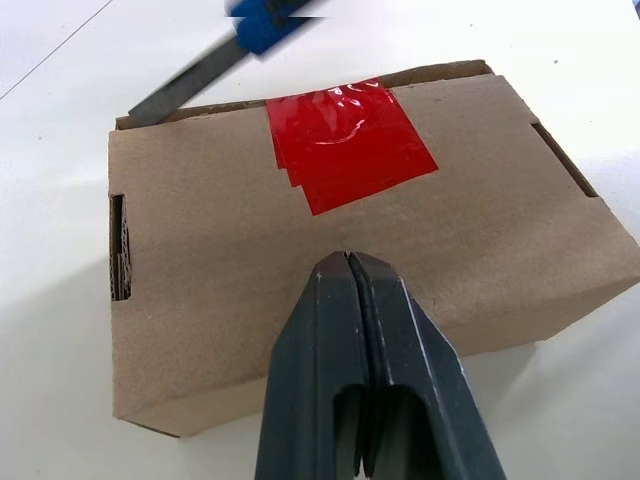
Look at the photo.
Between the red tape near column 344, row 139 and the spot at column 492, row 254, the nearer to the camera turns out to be the spot at column 492, row 254.
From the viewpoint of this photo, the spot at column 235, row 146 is 125 mm away.
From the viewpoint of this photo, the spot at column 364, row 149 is 126 mm away.
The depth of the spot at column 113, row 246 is 107 mm.
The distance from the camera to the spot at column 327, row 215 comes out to 112 mm.
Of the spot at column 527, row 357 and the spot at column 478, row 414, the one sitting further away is the spot at column 527, row 357.
